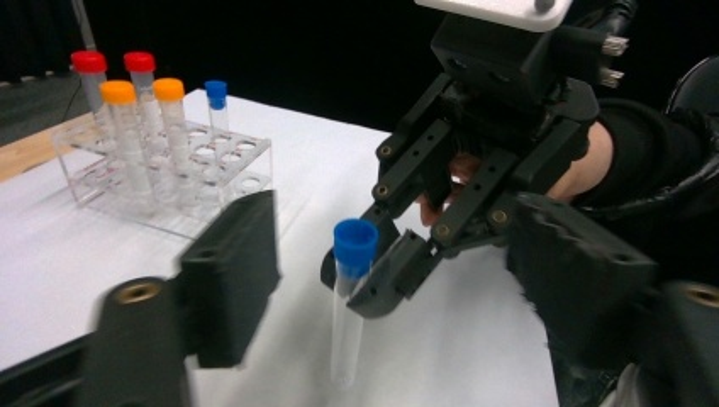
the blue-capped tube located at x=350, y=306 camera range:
14.7 cm
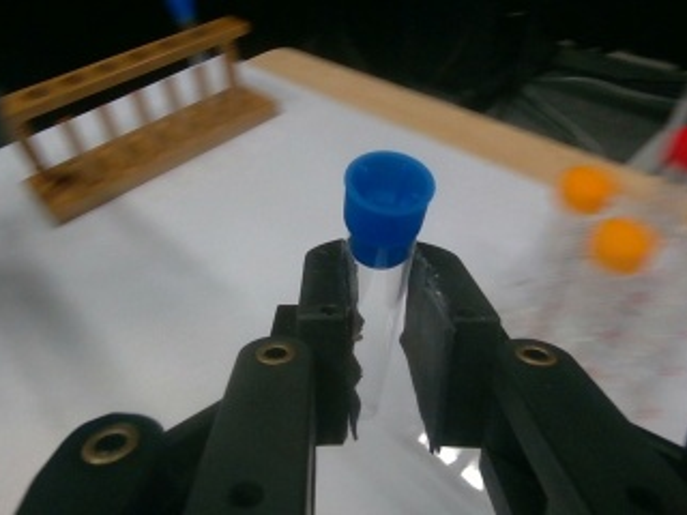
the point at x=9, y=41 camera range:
87.3 cm
